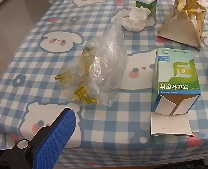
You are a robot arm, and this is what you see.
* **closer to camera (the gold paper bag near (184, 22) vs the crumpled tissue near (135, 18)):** gold paper bag
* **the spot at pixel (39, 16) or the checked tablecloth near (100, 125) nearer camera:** checked tablecloth near (100, 125)
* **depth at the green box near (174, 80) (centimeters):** 17.1
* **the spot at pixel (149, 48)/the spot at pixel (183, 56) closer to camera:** spot at pixel (183, 56)
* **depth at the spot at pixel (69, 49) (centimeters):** 30.7
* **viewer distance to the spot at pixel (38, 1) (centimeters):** 194.1
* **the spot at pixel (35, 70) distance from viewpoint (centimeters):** 28.8
